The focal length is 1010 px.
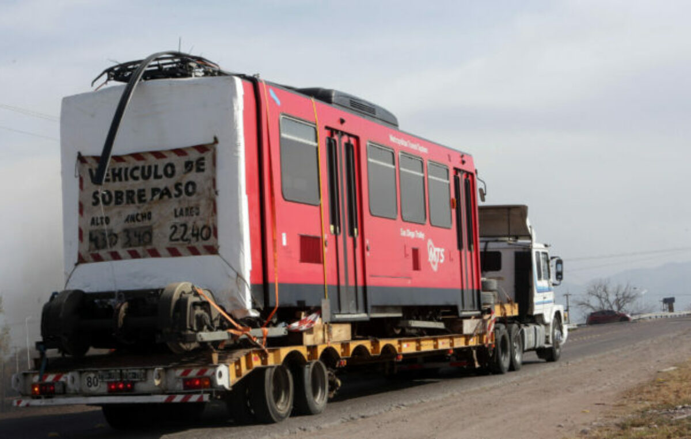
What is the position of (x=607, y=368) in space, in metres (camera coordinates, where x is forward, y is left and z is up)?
(19.78, -5.14, -2.92)

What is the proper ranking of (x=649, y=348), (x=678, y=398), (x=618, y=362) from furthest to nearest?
(x=649, y=348)
(x=618, y=362)
(x=678, y=398)

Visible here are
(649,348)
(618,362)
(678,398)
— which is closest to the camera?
(678,398)

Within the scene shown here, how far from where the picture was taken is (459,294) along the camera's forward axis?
18.0 meters

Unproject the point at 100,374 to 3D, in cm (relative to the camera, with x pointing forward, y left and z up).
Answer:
(1130, 274, -173)

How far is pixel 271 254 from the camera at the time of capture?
38.7ft

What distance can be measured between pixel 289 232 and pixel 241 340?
4.79 feet

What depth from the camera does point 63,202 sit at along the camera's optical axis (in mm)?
12289

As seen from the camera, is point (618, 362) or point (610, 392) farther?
point (618, 362)

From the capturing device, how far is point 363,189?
46.9 feet

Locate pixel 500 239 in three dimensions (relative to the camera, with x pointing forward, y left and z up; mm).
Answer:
(23828, -3662, -469)

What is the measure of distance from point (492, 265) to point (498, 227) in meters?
1.41

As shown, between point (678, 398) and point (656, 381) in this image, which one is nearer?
point (678, 398)

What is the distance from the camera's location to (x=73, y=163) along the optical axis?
1233cm

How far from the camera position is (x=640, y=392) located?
1438 cm

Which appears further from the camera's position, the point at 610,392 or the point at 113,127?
the point at 610,392

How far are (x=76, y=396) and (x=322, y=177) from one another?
413 cm

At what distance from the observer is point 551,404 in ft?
43.7

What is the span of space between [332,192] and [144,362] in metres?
3.55

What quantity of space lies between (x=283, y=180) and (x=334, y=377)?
311cm

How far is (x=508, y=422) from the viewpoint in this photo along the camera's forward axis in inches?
455

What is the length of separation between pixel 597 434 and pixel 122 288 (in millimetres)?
5546

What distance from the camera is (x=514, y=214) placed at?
23.7 meters
